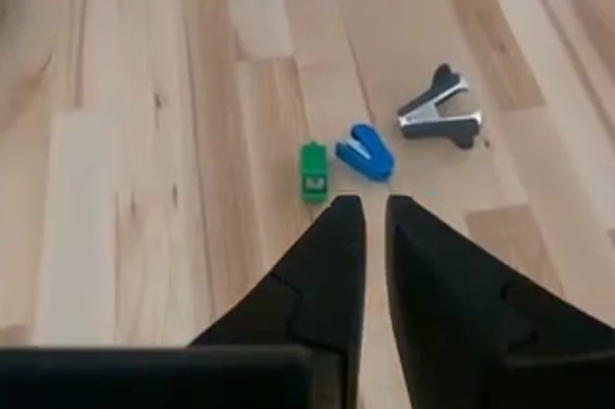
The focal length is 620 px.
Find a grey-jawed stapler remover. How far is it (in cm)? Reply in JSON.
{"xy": [423, 123], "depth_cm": 42.6}
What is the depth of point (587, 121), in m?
0.453
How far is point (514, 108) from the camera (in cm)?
45.6
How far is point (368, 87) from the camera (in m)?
0.461
